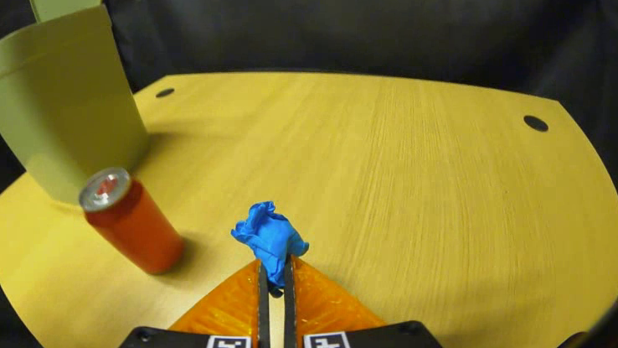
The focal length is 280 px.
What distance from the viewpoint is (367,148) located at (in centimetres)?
35.7

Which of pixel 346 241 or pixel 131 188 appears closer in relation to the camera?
pixel 131 188

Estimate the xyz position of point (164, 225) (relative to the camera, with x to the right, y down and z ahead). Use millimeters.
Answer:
(-126, 53, 216)

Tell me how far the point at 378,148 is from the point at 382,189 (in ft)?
0.275

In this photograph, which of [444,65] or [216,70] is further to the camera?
[216,70]

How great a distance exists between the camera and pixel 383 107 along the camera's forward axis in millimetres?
443

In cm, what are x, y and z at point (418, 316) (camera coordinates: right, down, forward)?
(9.3, 12.8, 18.1)

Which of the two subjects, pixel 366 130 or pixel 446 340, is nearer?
pixel 446 340

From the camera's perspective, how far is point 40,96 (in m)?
0.169

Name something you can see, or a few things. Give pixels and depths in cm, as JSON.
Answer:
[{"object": "red can", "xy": [131, 229], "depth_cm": 17.8}, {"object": "green bin", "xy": [61, 102], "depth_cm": 20.4}]

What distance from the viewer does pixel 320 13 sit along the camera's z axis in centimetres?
62.2

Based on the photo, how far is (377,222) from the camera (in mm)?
262

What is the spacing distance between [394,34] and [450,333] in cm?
70.5

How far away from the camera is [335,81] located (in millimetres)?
551

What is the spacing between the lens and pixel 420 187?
0.964ft

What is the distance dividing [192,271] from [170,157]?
0.228 m

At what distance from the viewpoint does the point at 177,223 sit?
277mm

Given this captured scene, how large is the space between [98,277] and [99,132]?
212 millimetres
